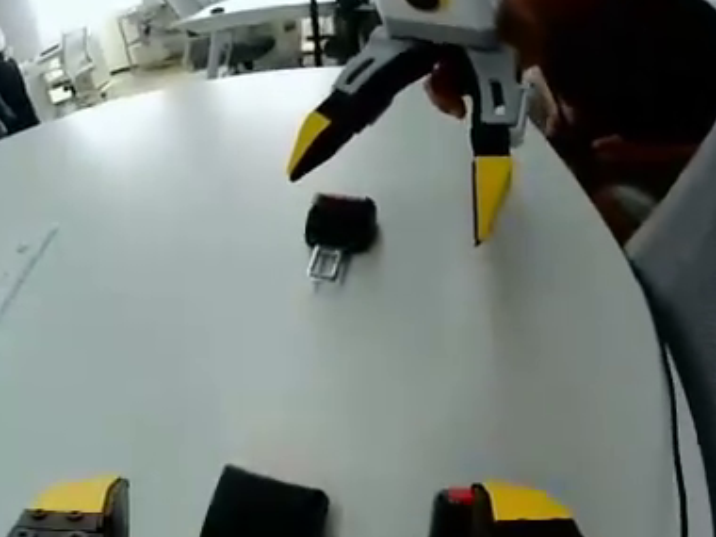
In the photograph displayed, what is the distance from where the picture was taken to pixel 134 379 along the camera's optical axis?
0.722 feet

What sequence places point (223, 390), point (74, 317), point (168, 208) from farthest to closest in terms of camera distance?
point (168, 208)
point (74, 317)
point (223, 390)

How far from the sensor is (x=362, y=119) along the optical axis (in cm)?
25.7

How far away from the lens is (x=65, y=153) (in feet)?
1.627

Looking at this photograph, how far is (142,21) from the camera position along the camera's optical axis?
3.208 meters

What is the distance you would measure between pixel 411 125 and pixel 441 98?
0.630 feet

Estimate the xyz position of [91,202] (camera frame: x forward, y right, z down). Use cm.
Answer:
(37.6, -29.8, -8.1)

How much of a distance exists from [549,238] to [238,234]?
0.261m

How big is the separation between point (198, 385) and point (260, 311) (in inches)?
2.58

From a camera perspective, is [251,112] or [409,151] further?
[251,112]

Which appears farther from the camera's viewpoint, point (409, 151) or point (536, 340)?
point (409, 151)

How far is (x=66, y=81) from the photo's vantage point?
284.5 cm

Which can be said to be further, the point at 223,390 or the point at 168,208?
the point at 168,208

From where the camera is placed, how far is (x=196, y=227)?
1.080ft

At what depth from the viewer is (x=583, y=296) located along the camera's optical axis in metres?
0.266

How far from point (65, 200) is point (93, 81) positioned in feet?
13.187

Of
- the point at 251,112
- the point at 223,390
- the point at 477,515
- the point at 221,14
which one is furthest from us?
the point at 221,14

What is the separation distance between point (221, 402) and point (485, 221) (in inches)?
7.15

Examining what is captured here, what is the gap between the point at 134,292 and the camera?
0.900 feet

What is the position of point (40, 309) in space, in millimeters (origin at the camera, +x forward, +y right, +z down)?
(261, -270, 32)

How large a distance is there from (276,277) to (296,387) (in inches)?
3.55

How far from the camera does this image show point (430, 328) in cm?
25.0

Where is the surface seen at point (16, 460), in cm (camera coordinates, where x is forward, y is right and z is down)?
(16.7, -22.1, 12.6)
